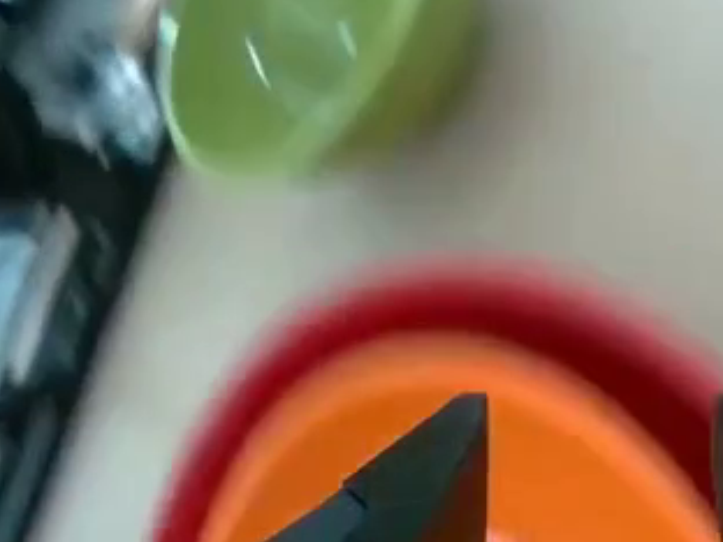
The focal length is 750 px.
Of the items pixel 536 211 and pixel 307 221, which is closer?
pixel 536 211

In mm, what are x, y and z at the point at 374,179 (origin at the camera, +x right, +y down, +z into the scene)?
(9, -48, 404)

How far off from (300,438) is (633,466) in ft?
0.39

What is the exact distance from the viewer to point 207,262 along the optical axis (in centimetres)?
49.7

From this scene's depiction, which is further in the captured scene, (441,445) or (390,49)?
(390,49)

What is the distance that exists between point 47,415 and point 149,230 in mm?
154

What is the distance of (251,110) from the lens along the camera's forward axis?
0.41 m

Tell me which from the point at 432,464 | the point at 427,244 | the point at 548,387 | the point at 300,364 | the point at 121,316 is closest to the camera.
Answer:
the point at 432,464

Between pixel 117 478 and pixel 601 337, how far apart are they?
41.8 centimetres

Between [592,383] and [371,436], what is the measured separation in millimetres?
83

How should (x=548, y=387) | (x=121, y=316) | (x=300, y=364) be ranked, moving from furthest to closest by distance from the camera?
(x=121, y=316) > (x=300, y=364) > (x=548, y=387)

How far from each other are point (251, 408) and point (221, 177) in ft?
0.39

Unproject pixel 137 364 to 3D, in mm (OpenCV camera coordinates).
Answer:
(-145, 63, 532)

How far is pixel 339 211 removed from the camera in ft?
1.37

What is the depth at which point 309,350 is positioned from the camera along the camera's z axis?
269mm

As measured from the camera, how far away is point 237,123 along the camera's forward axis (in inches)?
15.86

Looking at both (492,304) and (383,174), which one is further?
(383,174)

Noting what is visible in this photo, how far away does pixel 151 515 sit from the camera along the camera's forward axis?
48.5cm

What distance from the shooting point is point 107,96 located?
566mm

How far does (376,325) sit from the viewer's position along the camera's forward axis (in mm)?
247

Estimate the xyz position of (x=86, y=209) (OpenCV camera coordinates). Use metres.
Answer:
(-0.183, -0.041, 0.556)

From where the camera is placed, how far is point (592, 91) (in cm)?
31.6

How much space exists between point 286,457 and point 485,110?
19.1cm
